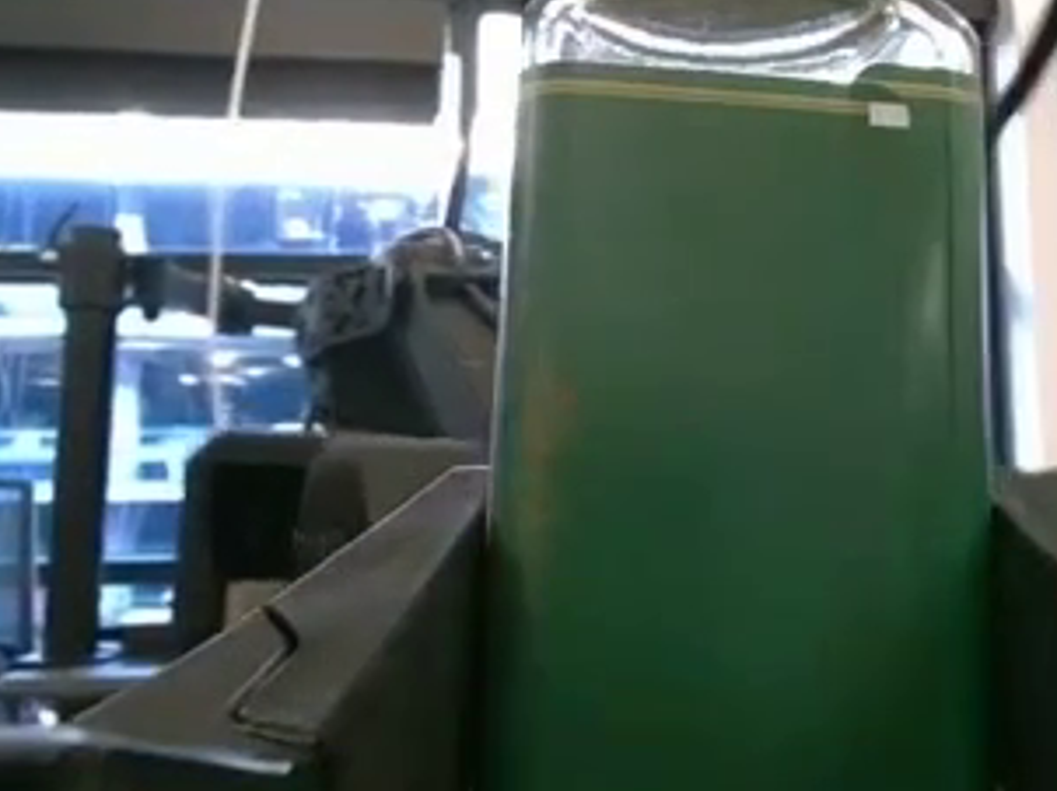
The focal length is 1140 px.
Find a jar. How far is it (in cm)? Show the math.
Pixel: (733, 673)
Edges: (503, 331), (982, 335)
Apparent size = √((982 - 503)² + (335 - 331)²) = 479 px
Physical size ≈ 3.9 cm
Depth = focal length × physical size / apparent size = 1140 × 3.9 / 479 = 9.3 cm
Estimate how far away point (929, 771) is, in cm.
8.6
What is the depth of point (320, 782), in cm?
6.2
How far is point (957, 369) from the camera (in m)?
0.090
